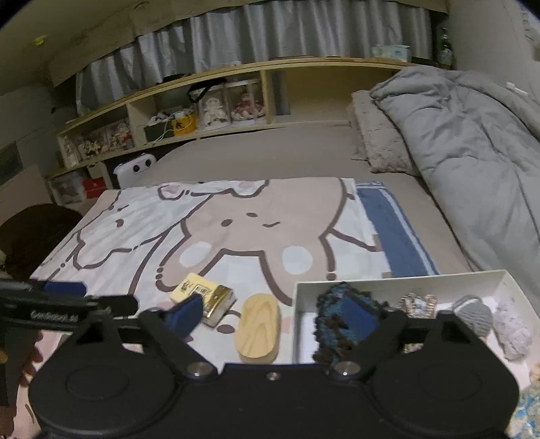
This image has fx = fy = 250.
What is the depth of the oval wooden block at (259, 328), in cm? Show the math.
True span ≈ 4.9 cm
Edge pixels: (237, 326), (281, 330)
Apparent span = √((281 − 237)² + (330 − 326)²) = 44 px
Distance = focal length × true span / apparent span = 250 × 4.9 / 44 = 27.8 cm
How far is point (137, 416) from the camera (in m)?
0.035
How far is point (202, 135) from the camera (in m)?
1.067
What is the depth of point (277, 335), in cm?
25.9
